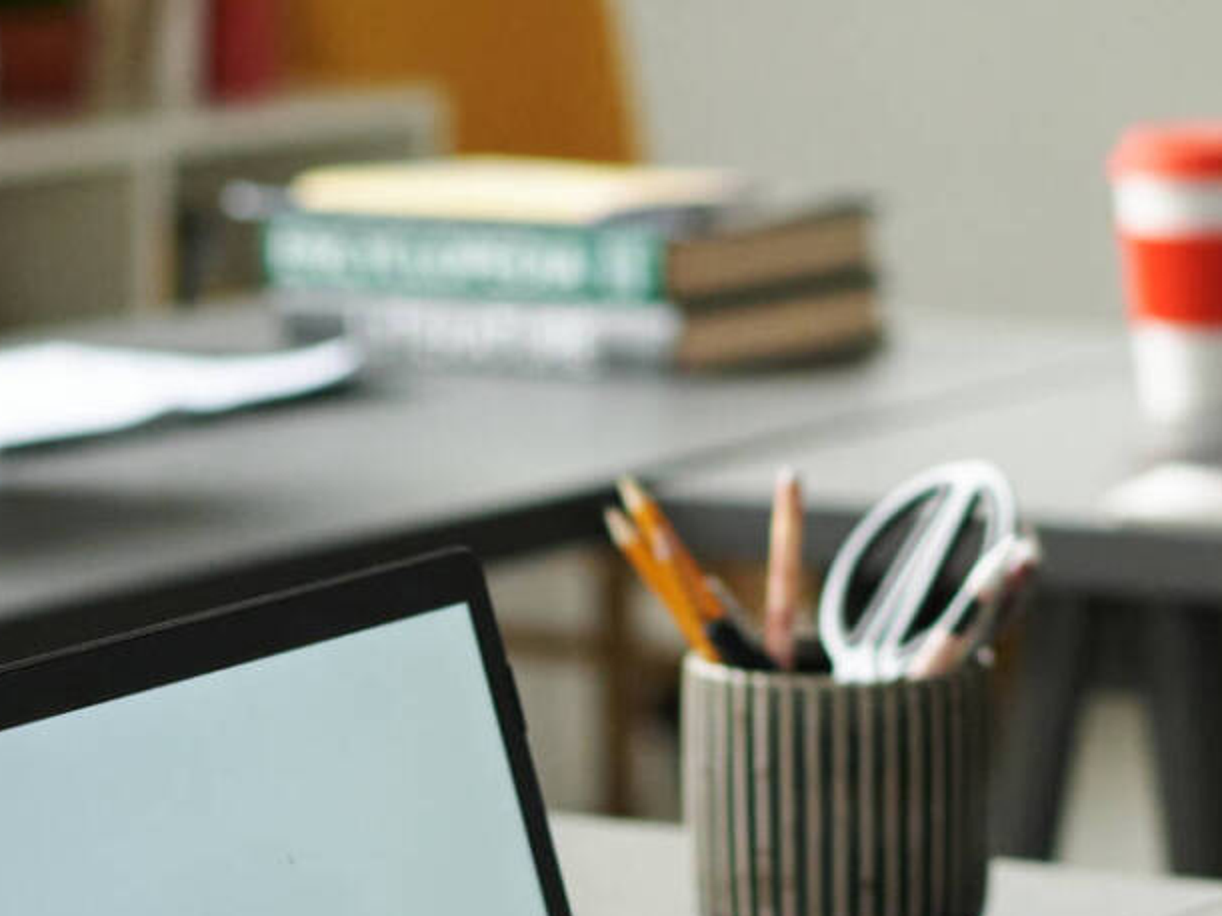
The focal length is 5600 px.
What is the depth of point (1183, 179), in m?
2.79
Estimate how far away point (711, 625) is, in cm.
193.2
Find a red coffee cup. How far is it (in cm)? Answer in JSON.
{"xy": [1195, 273], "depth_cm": 282.2}
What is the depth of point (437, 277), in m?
3.12
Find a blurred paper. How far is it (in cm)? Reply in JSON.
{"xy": [117, 389], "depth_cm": 295.7}
